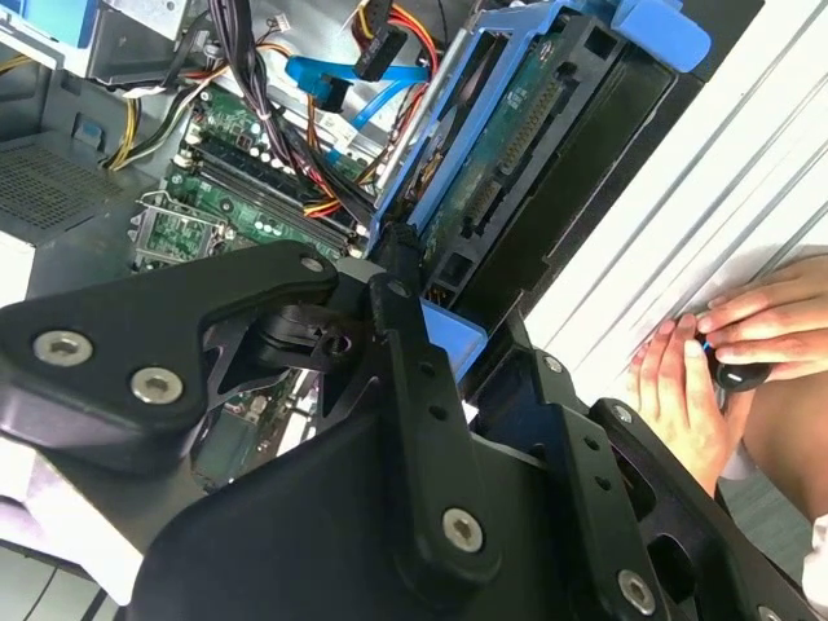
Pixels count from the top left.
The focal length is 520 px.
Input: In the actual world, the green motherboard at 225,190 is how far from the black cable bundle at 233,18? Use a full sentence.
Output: The direct distance between the green motherboard at 225,190 and the black cable bundle at 233,18 works out to 163 millimeters.
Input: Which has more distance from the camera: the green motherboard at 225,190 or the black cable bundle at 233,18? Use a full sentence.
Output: Comparing the green motherboard at 225,190 and the black cable bundle at 233,18, the more distant object is the green motherboard.
